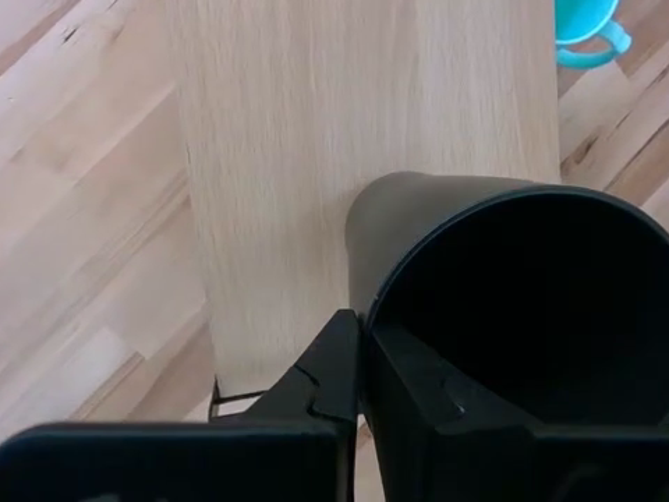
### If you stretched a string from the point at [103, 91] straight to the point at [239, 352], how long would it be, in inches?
9.2 in

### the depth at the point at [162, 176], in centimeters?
34.6 cm

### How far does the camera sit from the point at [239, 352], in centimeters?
22.6 cm

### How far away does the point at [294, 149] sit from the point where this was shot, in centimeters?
22.0 cm

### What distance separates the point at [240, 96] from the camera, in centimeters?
21.2 cm

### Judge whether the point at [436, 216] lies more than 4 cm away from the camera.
Yep

